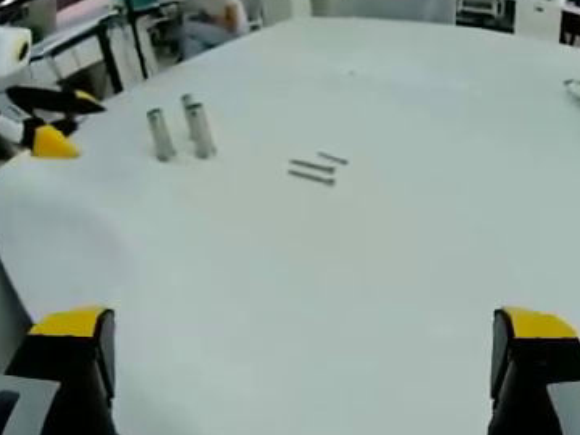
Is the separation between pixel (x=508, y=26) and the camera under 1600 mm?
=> No.
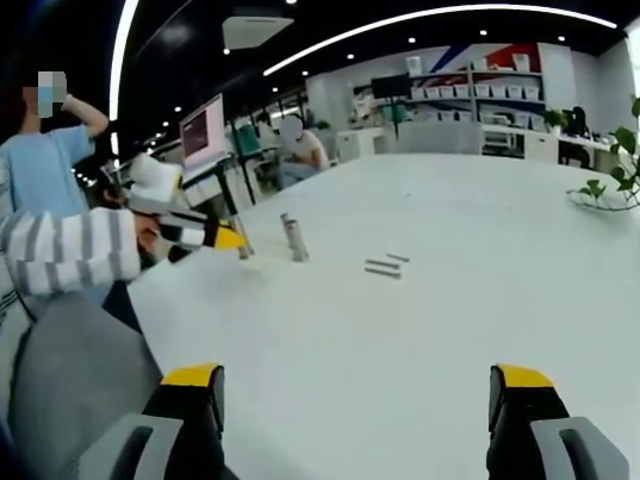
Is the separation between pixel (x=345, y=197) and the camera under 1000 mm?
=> Yes.
